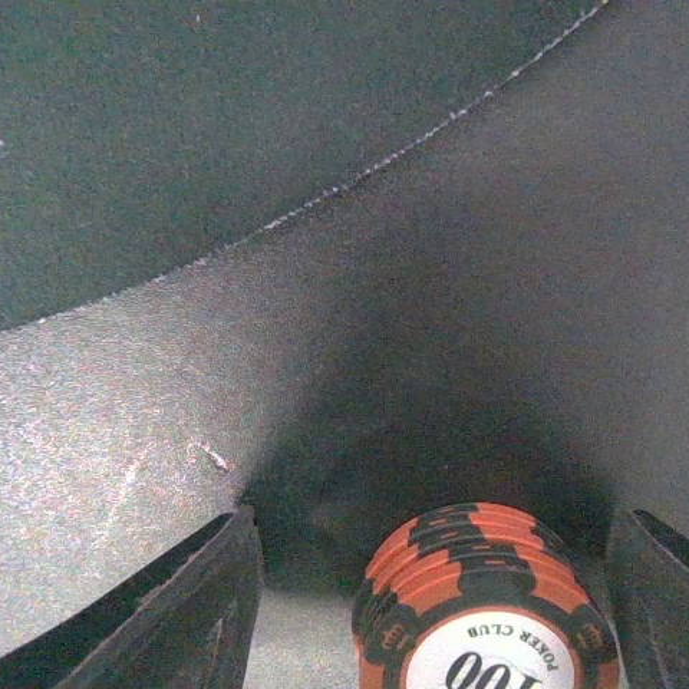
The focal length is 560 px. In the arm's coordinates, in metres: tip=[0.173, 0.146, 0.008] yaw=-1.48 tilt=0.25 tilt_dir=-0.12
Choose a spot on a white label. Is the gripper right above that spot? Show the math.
White label: at (493, 649)
Spot straight below the gripper: (435, 541)
Offset right in the picture ≈ 0.007 m
Offset up in the picture ≈ -0.006 m
Picture right, in the arm's axes = (cos(yaw), sin(yaw)) = (cos(-1.48), sin(-1.48)) = (0.091, -0.996)
Picture up, in the arm's axes = (-sin(yaw), cos(yaw)) = (0.996, 0.091)
Move = offset right × picture right + offset up × picture up = 0.007 × (0.091, -0.996) + (-0.006) × (0.996, 0.091) = (-0.005, -0.008) m
New position = tip + move = (0.173, 0.146) + (-0.005, -0.008) = (0.168, 0.138) m
Length of the move = √((-0.005)² + (-0.008)²) = 0.009 m
Lined up (within 0.02 m)? 0.009 < 0.02, so yes
